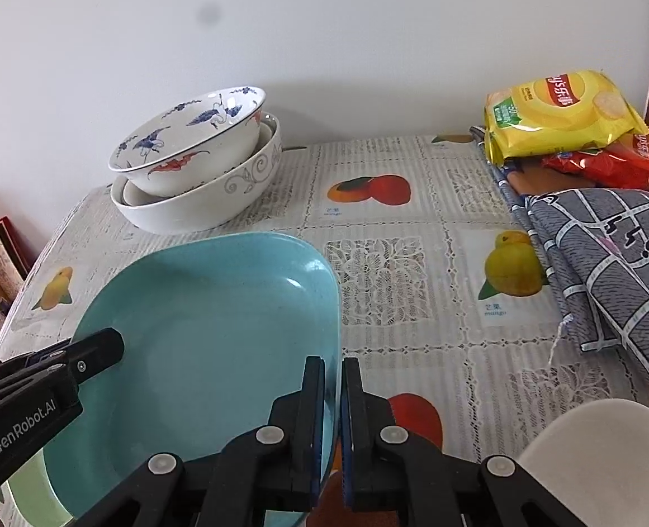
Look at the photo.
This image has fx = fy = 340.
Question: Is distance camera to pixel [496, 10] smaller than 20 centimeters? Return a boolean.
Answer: false

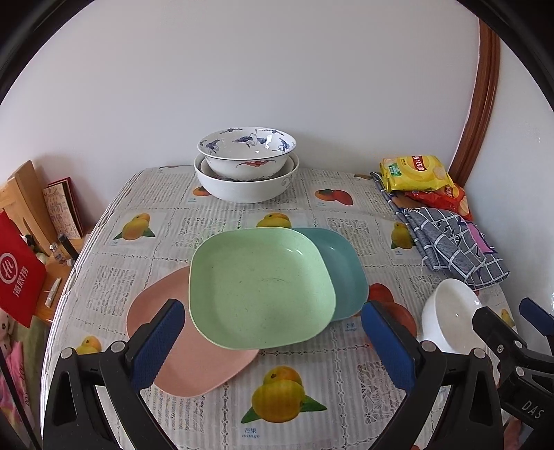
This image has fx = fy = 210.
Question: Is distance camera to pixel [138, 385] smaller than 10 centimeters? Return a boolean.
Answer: true

